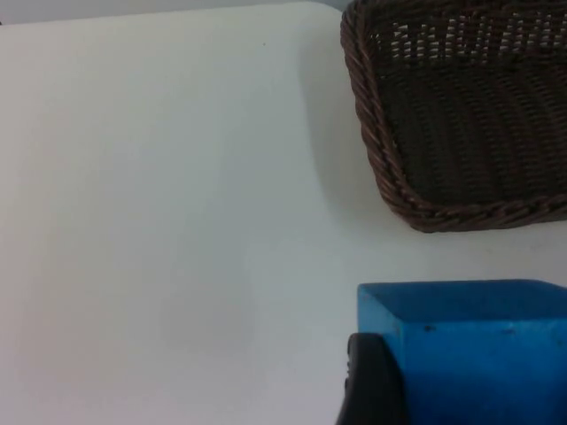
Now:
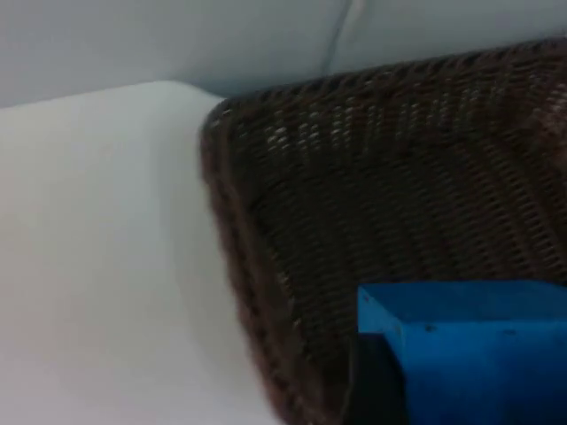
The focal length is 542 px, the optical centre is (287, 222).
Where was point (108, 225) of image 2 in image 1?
[261, 97]
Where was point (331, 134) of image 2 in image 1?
[446, 37]
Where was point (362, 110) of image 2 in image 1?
[474, 17]
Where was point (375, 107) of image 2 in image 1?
[485, 16]
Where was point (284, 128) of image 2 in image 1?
[407, 26]
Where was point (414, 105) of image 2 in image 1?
[519, 22]
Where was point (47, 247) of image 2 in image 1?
[216, 106]
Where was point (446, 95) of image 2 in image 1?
[548, 14]
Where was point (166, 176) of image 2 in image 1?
[307, 69]
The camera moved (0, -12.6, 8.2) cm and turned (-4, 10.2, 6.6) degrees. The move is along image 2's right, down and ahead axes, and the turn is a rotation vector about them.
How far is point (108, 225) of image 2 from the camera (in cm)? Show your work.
Match in image 1: (261, 97)
Lens distortion: small
Without the rotation = (261, 97) rotated by (4, -10.2, -6.6) degrees = (144, 62)
Parallax in y = 62 - 225 = -163 px
Pixels from centre = 62 - 222 = -160 px
Depth = (focal length × move down - pixels from centre × move ahead) / parallax = (542 × (-12.6) - (-160) × 8.2) / (-163) = (-6829.2 - (-1312)) / (-163) = -5517.2 / (-163) = 33.8 cm
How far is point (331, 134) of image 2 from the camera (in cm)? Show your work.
Match in image 1: (446, 37)
Lens distortion: small
Without the rotation = (446, 37) rotated by (4, -10.2, -6.6) degrees = (324, -11)
Parallax in y = -11 - 134 = -145 px
Pixels from centre = -11 - 222 = -233 px
Depth = (focal length × move down - pixels from centre × move ahead) / parallax = (542 × (-12.6) - (-233) × 8.2) / (-145) = (-6829.2 - (-1910.6)) / (-145) = -4918.6 / (-145) = 33.9 cm
